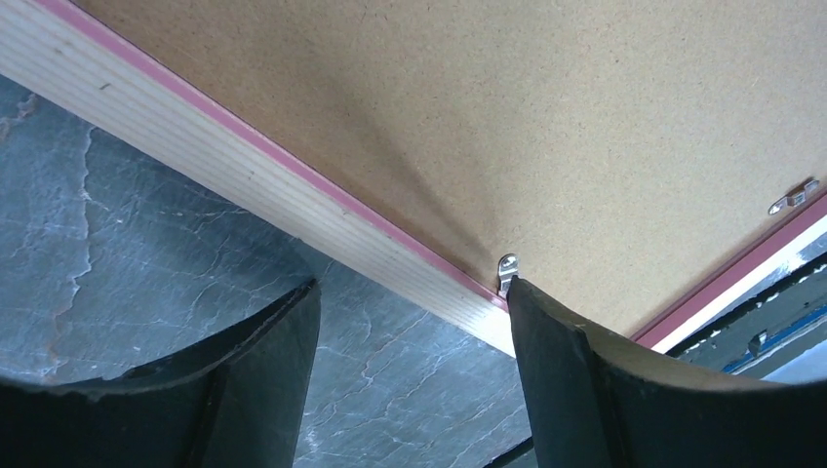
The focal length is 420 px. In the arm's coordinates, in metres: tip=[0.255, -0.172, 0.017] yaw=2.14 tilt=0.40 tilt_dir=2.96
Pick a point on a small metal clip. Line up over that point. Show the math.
Small metal clip: pixel (506, 265)
Spot straight below the gripper: (414, 287)
Offset right in the picture ≈ 0.036 m
Offset up in the picture ≈ -0.001 m
Picture right, in the arm's axes = (cos(yaw), sin(yaw)) = (cos(2.14), sin(2.14)) = (-0.539, 0.842)
Picture up, in the arm's axes = (-sin(yaw), cos(yaw)) = (-0.842, -0.539)
Move = offset right × picture right + offset up × picture up = 0.036 × (-0.539, 0.842) + (-0.001) × (-0.842, -0.539) = (-0.019, 0.031) m
Target = tip + move = (0.255, -0.172) + (-0.019, 0.031) = (0.236, -0.141) m
Distance to move = √((-0.019)² + 0.031²) = 0.036 m
Lined up before the move (within 0.02 m)? 0.036 ≥ 0.02, so no
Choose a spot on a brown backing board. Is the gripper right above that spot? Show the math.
Brown backing board: pixel (536, 117)
Spot straight below the gripper: (414, 287)
Offset right in the picture ≈ 0.038 m
Offset up in the picture ≈ 0.058 m
Picture right, in the arm's axes = (cos(yaw), sin(yaw)) = (cos(2.14), sin(2.14)) = (-0.539, 0.842)
Picture up, in the arm's axes = (-sin(yaw), cos(yaw)) = (-0.842, -0.539)
Move = offset right × picture right + offset up × picture up = 0.038 × (-0.539, 0.842) + 0.058 × (-0.842, -0.539) = (-0.069, 0.001) m
Target = tip + move = (0.255, -0.172) + (-0.069, 0.001) = (0.186, -0.171) m
Distance to move = √((-0.069)² + 0.001²) = 0.069 m
Lined up (within 0.02 m)? 0.069 ≥ 0.02, so no
